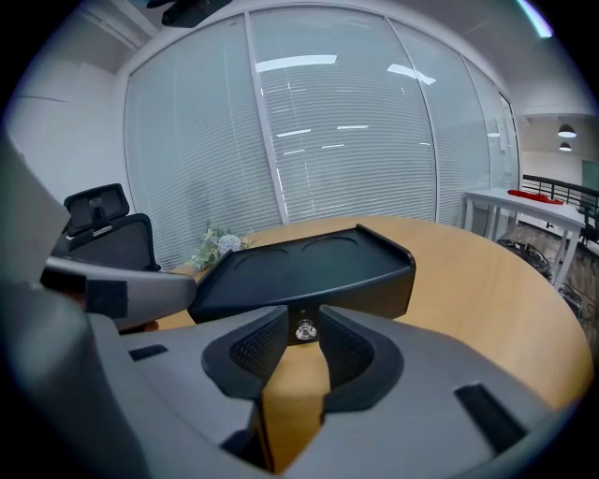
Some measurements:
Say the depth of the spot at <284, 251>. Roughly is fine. 21 cm.
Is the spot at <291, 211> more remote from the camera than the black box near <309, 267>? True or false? True.
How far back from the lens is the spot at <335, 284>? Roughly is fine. 12 cm.
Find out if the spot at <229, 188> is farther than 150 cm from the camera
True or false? False.
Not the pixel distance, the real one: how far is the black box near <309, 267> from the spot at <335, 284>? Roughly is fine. 4 cm.
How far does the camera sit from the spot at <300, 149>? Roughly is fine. 65 cm.
